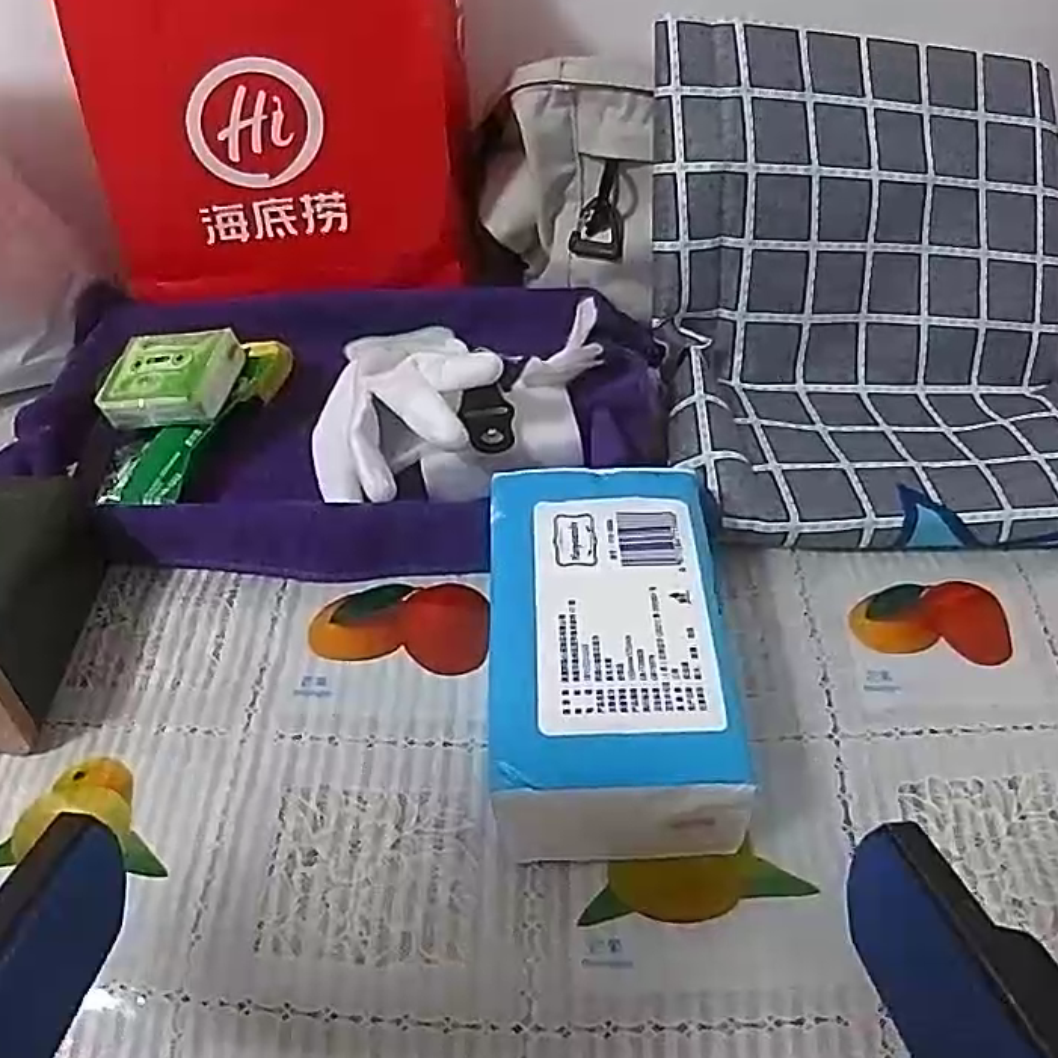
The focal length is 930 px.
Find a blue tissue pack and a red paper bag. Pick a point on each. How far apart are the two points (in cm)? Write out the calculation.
Blue tissue pack: at (616, 717), depth ≈ 31.2 cm
Red paper bag: at (272, 91), depth ≈ 48.4 cm
Difference in the image plane ≈ 37.2 cm
Depth difference = 48.4 − 31.2 = 17.2 cm
Total distance = √(difference in the image plane² + depth difference²) = √(37.2² + 17.2²) = 41.0 cm
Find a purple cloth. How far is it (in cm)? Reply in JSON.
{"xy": [246, 513], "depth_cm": 43.0}
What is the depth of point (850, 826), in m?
0.34
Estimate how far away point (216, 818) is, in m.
0.36
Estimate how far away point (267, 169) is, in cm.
52.0
